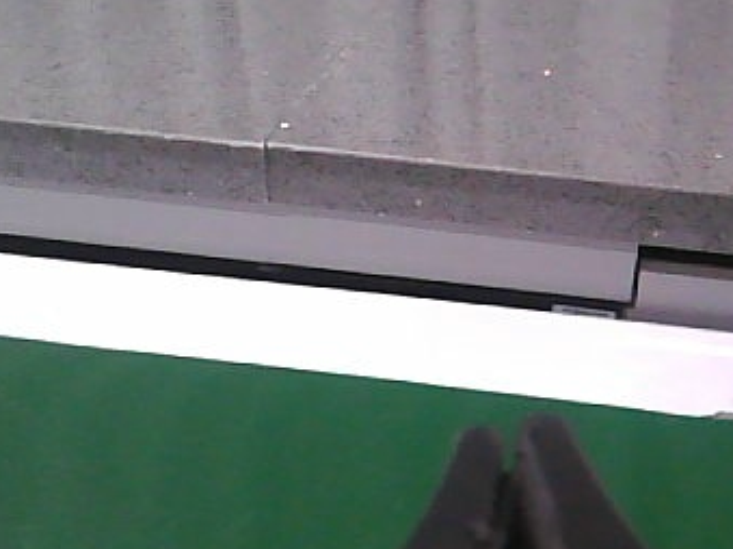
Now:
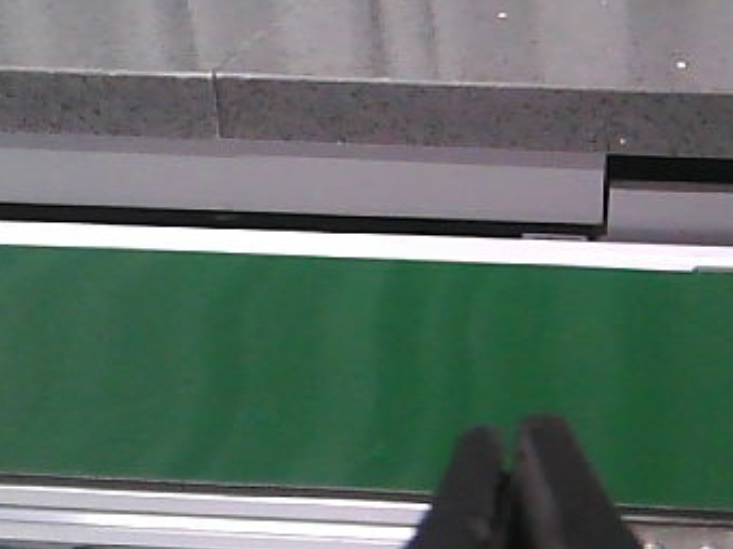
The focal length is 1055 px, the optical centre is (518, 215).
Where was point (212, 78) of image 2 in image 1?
[264, 148]
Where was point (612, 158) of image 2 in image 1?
[645, 248]
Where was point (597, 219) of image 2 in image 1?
[627, 297]
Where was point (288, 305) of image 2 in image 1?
[331, 436]
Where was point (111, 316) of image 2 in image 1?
[167, 439]
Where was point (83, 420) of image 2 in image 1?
out of view
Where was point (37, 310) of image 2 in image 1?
[99, 427]
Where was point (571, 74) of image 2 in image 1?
[610, 161]
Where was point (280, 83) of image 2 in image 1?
[328, 157]
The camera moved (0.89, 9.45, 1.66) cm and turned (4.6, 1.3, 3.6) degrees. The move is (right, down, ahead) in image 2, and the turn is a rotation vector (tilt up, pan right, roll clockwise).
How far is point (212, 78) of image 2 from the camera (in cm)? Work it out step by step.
Match in image 1: (264, 148)
Lens distortion: small
Without the rotation = (264, 148) rotated by (-4.6, -1.3, -3.6) degrees = (238, 250)
Parallax in y = 250 - 78 = 172 px
Pixels from centre = 250 - 215 = 35 px
Depth = (focal length * move down - pixels from centre * move ahead) / parallax = (1055 * 9.45 - 35 * 1.66) / 172 = (9969.75 - 58.1) / 172 = 9911.65 / 172 = 57.6 cm
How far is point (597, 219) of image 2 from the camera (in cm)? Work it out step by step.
Match in image 1: (627, 297)
Lens distortion: small
Without the rotation = (627, 297) rotated by (-4.6, -1.3, -3.6) degrees = (611, 376)
Parallax in y = 376 - 219 = 157 px
Pixels from centre = 376 - 215 = 161 px
Depth = (focal length * move down - pixels from centre * move ahead) / parallax = (1055 * 9.45 - 161 * 1.66) / 157 = (9969.75 - 267.26) / 157 = 9702.49 / 157 = 61.8 cm
